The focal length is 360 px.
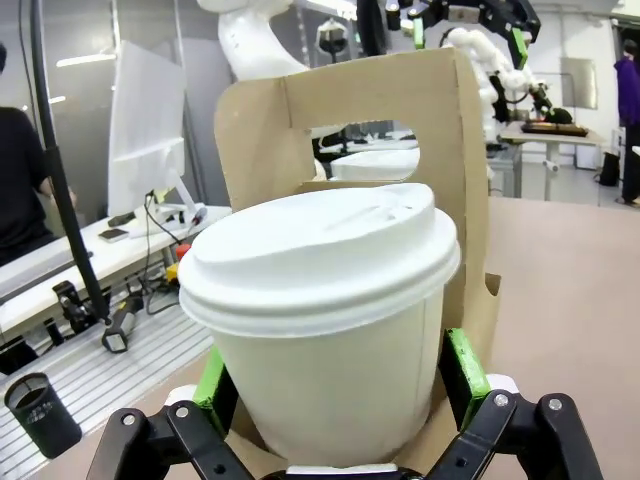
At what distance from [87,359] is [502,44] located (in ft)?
21.140

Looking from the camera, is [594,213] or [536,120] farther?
[536,120]

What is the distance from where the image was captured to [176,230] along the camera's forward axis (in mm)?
894

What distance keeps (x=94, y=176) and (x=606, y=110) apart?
6.537m

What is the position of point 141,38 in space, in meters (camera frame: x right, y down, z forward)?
(-1.513, -1.785, 2.456)

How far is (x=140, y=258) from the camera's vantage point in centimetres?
79.2

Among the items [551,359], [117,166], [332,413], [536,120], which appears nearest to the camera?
[332,413]

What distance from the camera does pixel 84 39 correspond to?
6.684 feet

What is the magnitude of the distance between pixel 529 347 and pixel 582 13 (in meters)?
6.329

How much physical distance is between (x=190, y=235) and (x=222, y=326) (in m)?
0.865

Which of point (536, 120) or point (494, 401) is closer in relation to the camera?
point (494, 401)

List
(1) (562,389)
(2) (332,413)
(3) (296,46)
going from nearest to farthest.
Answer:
(2) (332,413) → (1) (562,389) → (3) (296,46)

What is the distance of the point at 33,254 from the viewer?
902 millimetres

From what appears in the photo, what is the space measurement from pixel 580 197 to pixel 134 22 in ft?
15.251

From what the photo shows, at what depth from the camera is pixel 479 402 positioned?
0.303 ft

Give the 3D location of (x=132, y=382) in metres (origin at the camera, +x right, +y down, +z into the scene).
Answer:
(-0.307, 0.218, 0.513)

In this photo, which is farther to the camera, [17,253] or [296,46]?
[296,46]

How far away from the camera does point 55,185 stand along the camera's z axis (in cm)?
40.1

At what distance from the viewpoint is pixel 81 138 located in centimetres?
224.7

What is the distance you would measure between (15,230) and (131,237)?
574mm

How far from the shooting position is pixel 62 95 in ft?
6.676

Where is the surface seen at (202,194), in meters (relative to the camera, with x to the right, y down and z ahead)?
(-1.200, -0.558, 3.556)

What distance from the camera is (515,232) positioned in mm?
495
